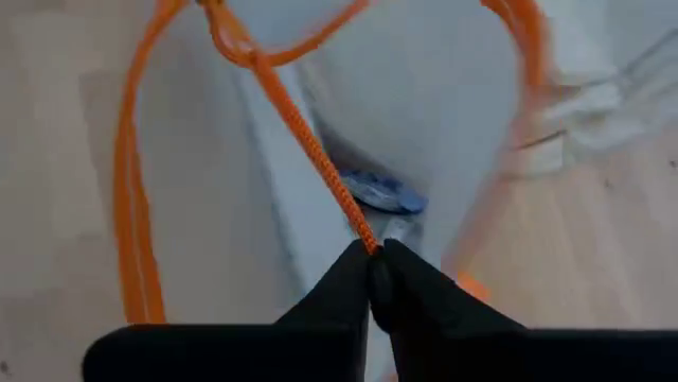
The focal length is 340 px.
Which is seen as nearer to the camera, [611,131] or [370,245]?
[370,245]

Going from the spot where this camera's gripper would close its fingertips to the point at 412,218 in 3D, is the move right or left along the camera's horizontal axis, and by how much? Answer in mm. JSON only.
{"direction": "right", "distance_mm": 49}

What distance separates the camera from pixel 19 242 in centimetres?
27.9

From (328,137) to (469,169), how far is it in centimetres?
11.8

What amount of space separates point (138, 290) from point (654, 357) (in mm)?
325

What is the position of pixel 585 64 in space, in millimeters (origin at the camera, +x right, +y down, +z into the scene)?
(204, -107, 284)

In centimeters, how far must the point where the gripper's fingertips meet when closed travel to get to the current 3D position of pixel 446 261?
21.0

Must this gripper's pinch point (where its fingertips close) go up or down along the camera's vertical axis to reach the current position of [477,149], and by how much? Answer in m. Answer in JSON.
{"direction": "up", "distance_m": 0.053}

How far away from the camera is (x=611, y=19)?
0.915 ft

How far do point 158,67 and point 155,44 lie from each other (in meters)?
0.022

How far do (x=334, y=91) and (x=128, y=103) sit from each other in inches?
7.03

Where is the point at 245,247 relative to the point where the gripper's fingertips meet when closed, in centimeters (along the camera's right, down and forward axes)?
(-9.2, 2.8, 18.4)

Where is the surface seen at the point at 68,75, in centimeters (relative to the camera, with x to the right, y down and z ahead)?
(-23.5, -10.1, 29.4)

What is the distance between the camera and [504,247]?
0.311 meters

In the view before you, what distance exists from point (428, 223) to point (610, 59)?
201 millimetres

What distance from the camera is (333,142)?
0.959 ft

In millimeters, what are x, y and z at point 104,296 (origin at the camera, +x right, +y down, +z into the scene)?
(-195, 85, 281)

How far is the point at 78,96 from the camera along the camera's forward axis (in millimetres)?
293

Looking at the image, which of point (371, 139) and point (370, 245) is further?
point (371, 139)

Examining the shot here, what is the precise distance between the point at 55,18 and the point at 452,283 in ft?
1.287

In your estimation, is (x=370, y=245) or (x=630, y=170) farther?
(x=630, y=170)

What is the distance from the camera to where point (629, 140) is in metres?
0.306

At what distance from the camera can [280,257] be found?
29.5cm

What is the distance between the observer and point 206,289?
0.944 feet

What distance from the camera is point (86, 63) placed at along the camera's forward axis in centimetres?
29.6
